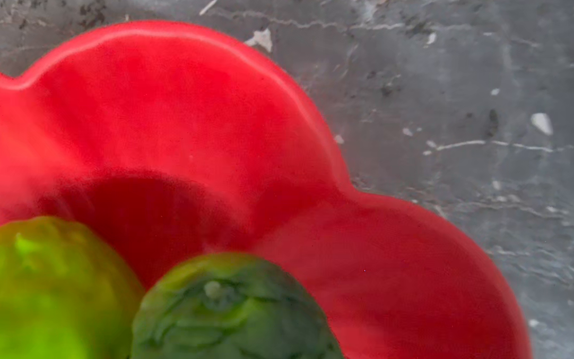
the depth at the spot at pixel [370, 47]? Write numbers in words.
fourteen centimetres
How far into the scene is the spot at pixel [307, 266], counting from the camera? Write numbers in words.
twelve centimetres
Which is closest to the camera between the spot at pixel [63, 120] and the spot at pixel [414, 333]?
the spot at pixel [63, 120]
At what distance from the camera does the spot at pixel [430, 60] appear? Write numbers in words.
fourteen centimetres
